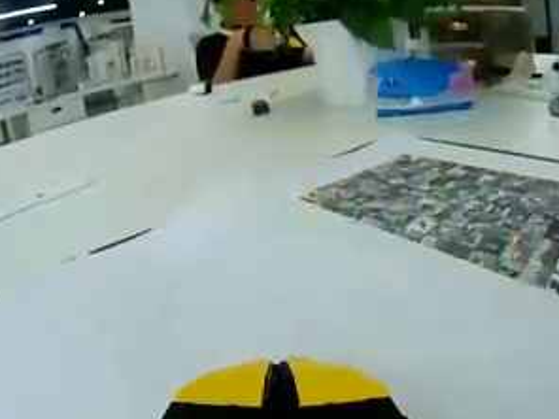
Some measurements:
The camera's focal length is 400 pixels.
1. Determine the distance from the spot at <259, 367> to the spot at <503, 68>. [inches] Leave out the unit.
29.5
2. The spot at <259, 367> closer than the spot at <520, 299>? Reply YES or NO.
YES
3. Give me the direct distance from the spot at <131, 370> to the spot at <225, 314>. [inches] Leave out the unit.
1.8
4. Please estimate how far the spot at <301, 74> lies from the spot at <520, 299>. [inches] Leave out the unit.
40.4
5. The spot at <131, 370> and the spot at <301, 74>: which one is nearer to the camera?
spot at <131, 370>
6. Report the depth value at the spot at <225, 314>. [inches] Leave out the unit.
6.4
